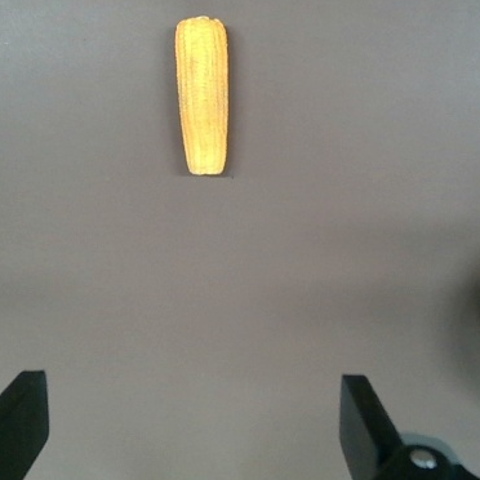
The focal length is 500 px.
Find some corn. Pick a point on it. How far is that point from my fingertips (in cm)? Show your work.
Where the fingertips would meet: at (198, 386), depth ≈ 16.4 cm
Corn: at (203, 96), depth ≈ 48.6 cm
Ahead = object depth − fingertip depth = 48.6 − 16.4 = 32.2 cm
Right of the fingertips ≈ -1.7 cm
Down from the fingertips ≈ -16.5 cm
Total distance = √(ahead² + right² + down²) = √(32.2² + (-1.7)² + (-16.5)²) = 36.2 cm
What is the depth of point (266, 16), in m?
0.511
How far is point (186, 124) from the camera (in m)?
0.498
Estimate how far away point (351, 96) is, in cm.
52.7
